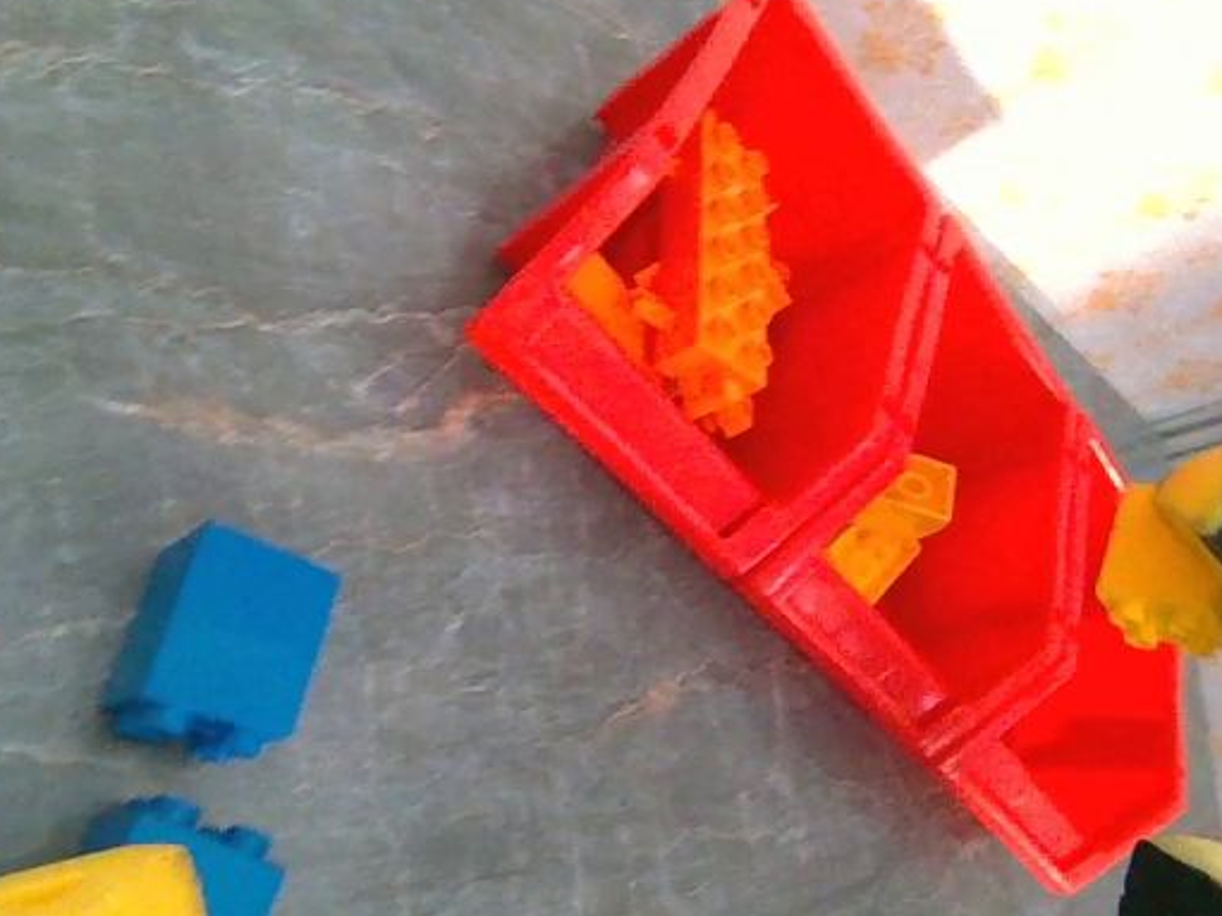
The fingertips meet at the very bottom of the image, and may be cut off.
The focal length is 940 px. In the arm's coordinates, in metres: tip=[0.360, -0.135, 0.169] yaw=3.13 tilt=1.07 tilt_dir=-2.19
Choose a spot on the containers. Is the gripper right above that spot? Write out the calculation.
Containers: pixel (847, 371)
Where the gripper would land: (131, 885)
Error right in the image: about 0.187 m
Error up in the image: about 0.171 m
Image right, in the arm's axes = (cos(yaw), sin(yaw)) = (cos(3.13), sin(3.13)) = (-1.000, 0.012)
Image up, in the arm's axes = (-sin(yaw), cos(yaw)) = (-0.012, -1.000)
Move = error right * image right + error up * image up = 0.187 * (-1.000, 0.012) + 0.171 * (-0.012, -1.000) = (-0.189, -0.169) m
Target = tip + move = (0.360, -0.135) + (-0.189, -0.169) = (0.171, -0.304) m
Length of the move = sqrt((-0.189)^2 + (-0.169)^2) = 0.254 m
Lined up (within 0.02 m)? 0.254 >= 0.02, so no
